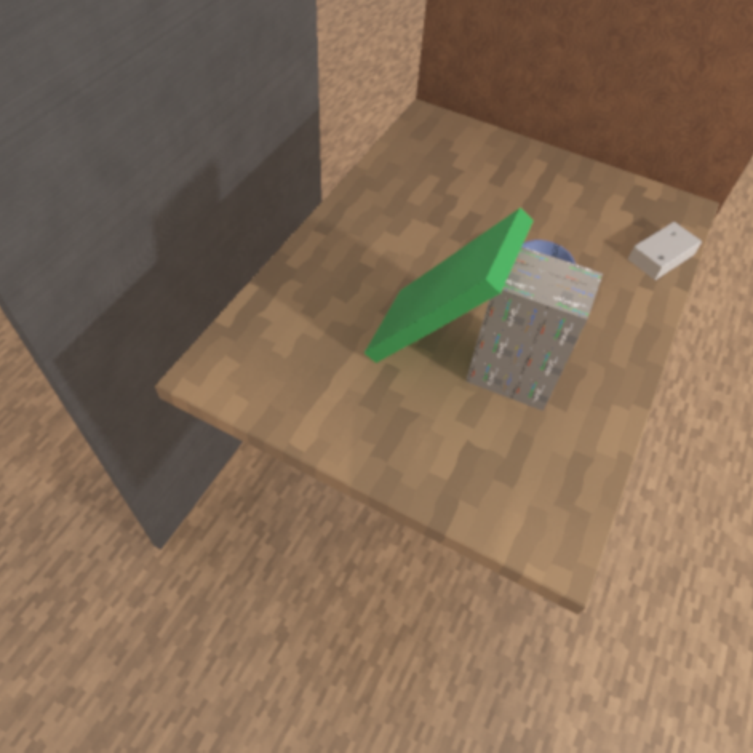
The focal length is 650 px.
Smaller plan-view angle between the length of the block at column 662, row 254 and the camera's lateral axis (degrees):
37
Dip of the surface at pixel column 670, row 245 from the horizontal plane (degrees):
0
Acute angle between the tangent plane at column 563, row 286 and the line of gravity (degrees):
90
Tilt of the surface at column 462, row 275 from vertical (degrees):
33
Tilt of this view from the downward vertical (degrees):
35
